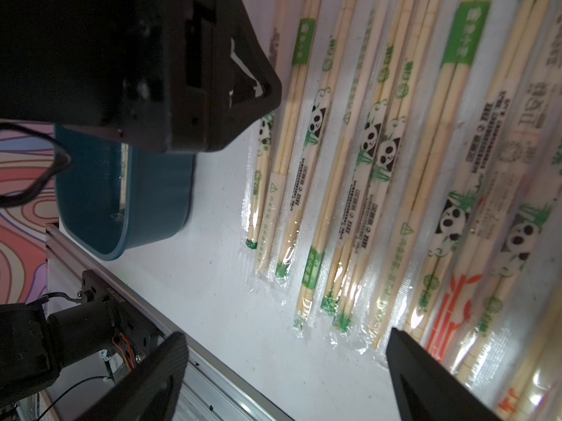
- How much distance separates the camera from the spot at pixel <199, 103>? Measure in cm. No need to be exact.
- Around 9 cm
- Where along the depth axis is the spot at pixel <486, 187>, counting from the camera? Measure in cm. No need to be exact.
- Around 11 cm
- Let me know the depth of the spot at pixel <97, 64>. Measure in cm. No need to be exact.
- Around 8 cm
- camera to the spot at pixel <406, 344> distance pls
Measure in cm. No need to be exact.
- Around 8 cm
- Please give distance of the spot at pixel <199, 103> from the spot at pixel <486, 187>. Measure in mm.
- Around 139 mm
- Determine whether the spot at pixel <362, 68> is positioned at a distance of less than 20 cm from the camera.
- Yes
